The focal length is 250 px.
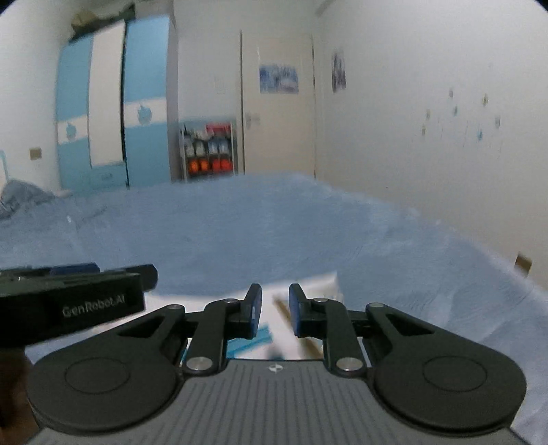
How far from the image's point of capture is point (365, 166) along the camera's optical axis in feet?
6.06

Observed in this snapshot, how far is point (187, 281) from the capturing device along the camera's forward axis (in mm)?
333

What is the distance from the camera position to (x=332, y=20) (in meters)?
1.89

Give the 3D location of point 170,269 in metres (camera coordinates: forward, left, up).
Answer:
(0.366, 0.162, -0.059)

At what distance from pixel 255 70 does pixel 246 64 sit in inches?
4.77

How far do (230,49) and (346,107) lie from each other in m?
1.38

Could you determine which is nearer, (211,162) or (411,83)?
(411,83)

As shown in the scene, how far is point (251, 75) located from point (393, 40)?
1536 mm

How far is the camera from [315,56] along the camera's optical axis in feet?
7.67

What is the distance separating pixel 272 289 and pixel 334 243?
0.504 feet

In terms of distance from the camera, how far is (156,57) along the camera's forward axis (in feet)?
5.30

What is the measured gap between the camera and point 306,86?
2451mm

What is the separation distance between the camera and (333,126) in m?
2.27

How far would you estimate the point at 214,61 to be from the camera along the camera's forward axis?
85.10 inches

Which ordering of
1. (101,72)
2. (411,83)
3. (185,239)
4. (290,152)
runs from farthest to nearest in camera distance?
1. (290,152)
2. (101,72)
3. (411,83)
4. (185,239)

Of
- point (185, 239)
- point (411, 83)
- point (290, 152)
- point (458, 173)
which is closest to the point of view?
point (185, 239)

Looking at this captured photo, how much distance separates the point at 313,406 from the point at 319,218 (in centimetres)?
48.8

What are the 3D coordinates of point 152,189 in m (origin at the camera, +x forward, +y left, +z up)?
(1.064, 0.565, 0.190)

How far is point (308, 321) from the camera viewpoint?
0.09 m

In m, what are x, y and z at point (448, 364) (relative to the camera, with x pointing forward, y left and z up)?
(0.048, -0.044, -0.034)

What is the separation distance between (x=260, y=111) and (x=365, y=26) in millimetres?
1371

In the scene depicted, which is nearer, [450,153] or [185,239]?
[185,239]

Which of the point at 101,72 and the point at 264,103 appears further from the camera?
the point at 264,103
